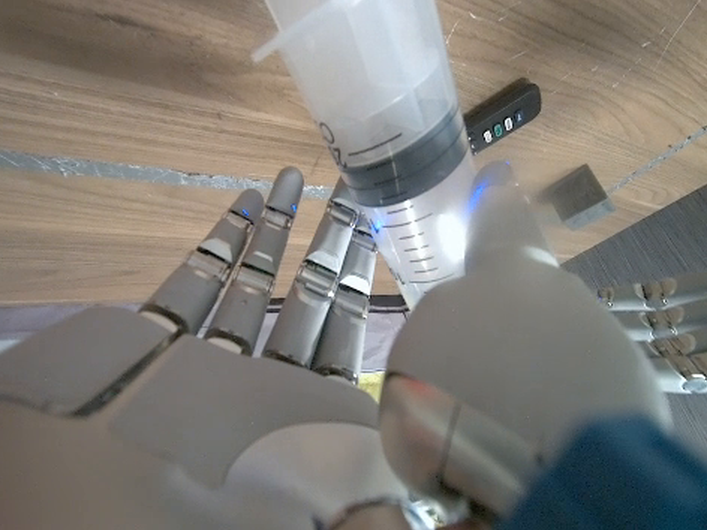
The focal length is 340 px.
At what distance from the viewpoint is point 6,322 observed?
383 mm

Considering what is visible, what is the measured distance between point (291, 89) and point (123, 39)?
10.8cm

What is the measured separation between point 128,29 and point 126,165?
10.7 cm

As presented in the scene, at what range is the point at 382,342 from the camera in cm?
62.5

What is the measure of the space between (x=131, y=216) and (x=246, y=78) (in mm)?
182

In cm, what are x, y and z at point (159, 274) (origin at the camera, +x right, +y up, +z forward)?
(-25.1, -1.2, 41.8)

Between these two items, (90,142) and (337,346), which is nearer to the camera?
(337,346)

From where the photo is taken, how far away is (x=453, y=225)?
121 mm

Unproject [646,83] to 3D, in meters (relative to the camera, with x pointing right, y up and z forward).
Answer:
(0.288, 0.166, 0.359)

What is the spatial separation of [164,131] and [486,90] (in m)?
0.273

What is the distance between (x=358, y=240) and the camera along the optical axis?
139 mm

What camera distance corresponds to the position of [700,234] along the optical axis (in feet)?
4.296

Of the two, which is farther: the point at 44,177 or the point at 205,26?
the point at 44,177

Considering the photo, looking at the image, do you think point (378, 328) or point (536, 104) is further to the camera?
point (378, 328)

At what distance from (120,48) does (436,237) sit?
0.729 feet

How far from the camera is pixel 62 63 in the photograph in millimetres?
200

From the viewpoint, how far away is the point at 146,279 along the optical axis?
418 mm

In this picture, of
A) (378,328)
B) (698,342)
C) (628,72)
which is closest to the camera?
(698,342)

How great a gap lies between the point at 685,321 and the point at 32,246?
1.811 feet

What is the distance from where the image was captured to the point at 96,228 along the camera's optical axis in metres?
0.321

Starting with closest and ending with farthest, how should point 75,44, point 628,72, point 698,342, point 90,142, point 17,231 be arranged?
point 75,44 → point 698,342 → point 90,142 → point 17,231 → point 628,72

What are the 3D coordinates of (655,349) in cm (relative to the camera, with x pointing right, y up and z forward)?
(19.8, -5.2, 23.3)

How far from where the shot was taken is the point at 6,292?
0.368 metres
